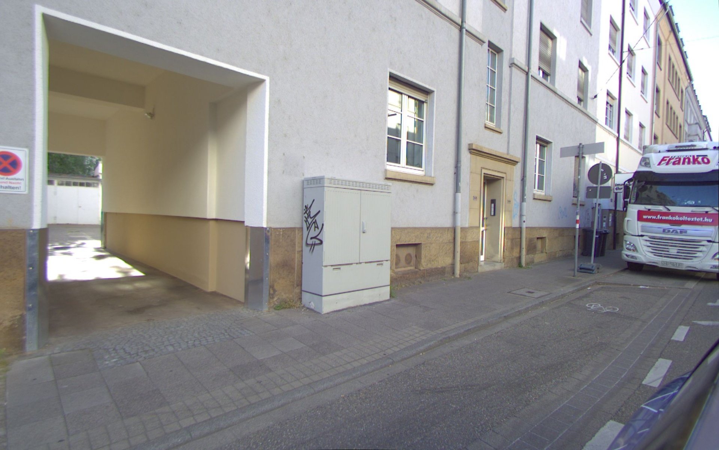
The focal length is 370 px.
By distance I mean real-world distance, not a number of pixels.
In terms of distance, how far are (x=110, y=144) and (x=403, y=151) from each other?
9.83m

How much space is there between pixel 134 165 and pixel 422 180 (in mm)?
7476

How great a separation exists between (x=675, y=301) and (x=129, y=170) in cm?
1286

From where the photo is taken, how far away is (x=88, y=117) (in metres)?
12.1

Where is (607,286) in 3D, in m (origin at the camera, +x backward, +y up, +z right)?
(-8.25, -1.40, 5.61)

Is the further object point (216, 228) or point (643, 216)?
point (643, 216)

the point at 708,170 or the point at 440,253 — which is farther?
the point at 708,170

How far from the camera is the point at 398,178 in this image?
22.9ft

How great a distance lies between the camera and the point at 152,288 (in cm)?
625

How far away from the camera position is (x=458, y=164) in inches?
328

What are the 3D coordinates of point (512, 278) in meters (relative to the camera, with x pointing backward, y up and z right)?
(-8.23, -1.24, 3.51)

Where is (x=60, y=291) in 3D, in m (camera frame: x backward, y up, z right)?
(-5.92, -1.08, -4.68)

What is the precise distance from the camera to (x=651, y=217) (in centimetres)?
1047

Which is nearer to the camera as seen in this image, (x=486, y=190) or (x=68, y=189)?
(x=486, y=190)

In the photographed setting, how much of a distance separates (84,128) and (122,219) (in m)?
3.58

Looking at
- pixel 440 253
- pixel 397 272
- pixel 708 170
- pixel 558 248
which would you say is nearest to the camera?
pixel 397 272

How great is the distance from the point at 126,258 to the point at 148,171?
2.65 meters

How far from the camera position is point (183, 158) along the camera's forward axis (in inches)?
277

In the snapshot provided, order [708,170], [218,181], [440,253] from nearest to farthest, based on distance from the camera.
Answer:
[218,181]
[440,253]
[708,170]

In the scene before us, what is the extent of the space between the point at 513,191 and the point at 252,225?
782 centimetres

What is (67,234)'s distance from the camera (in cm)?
1661

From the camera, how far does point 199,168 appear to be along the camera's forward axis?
21.1ft

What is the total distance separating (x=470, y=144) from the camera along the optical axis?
8.66 m
